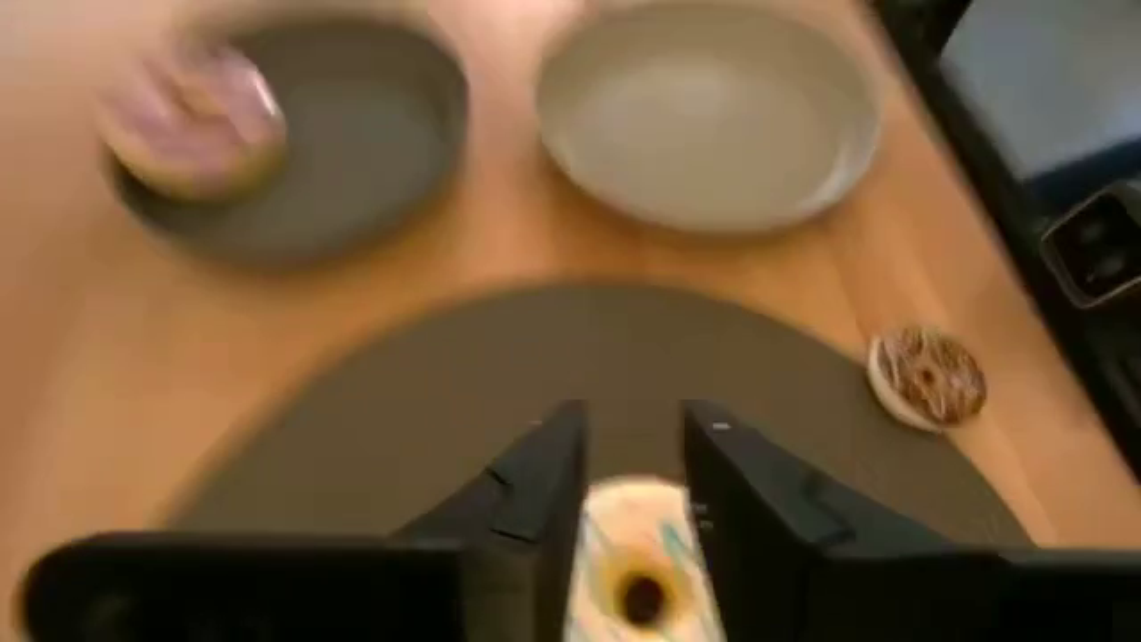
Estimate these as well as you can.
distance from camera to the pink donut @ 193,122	29.5 cm.
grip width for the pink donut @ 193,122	8.7 cm.
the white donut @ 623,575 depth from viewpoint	20.4 cm.
